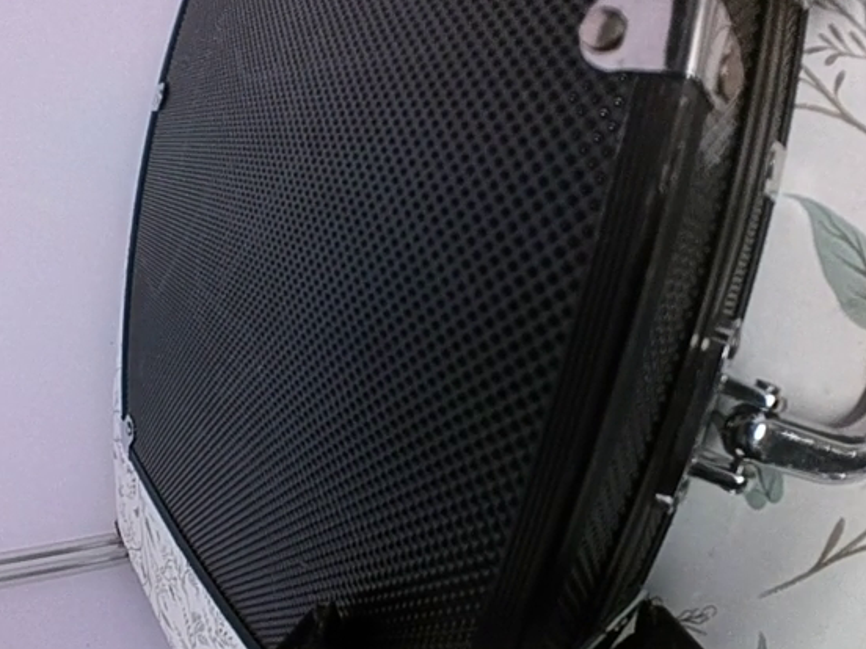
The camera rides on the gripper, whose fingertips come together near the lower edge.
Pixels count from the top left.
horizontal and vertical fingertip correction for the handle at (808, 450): Right: 5 centimetres, up: 4 centimetres
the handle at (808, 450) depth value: 8 centimetres
